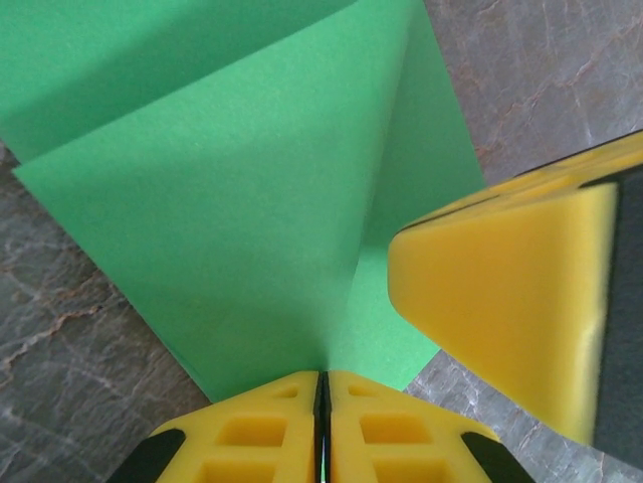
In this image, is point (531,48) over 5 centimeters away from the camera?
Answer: Yes
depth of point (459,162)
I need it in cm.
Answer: 11.1 centimeters
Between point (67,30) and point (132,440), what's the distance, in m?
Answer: 0.072 meters
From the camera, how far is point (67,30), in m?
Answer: 0.061 meters
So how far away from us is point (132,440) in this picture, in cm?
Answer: 7.4 centimeters
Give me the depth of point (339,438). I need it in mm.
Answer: 61 millimeters
